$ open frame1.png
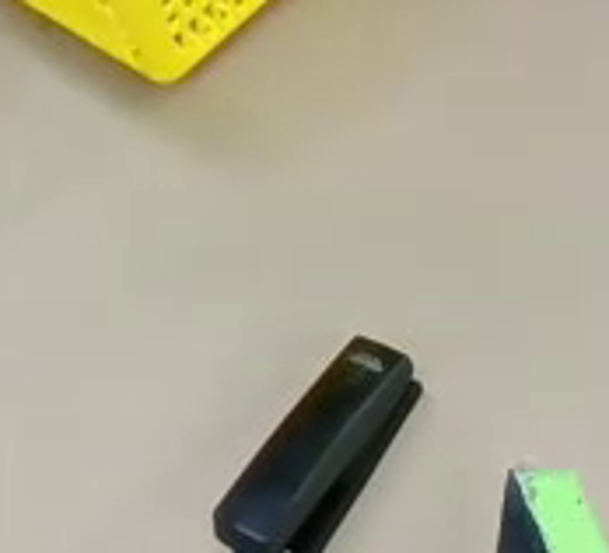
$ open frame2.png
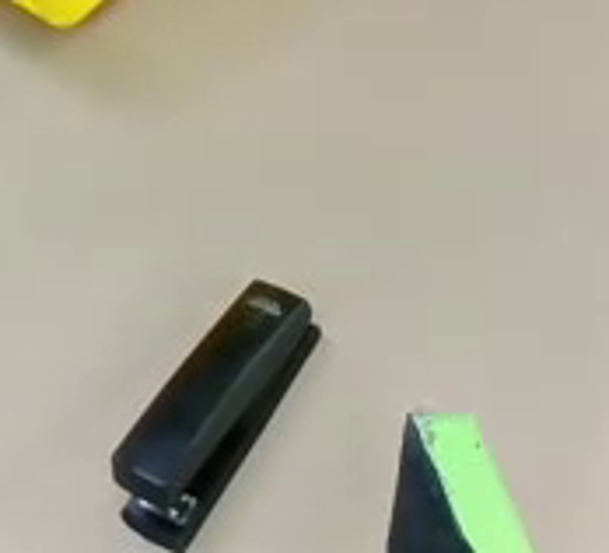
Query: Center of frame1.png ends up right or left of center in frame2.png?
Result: left
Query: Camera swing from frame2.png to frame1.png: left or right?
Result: left
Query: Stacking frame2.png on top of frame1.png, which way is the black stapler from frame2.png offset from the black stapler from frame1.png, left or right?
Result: left
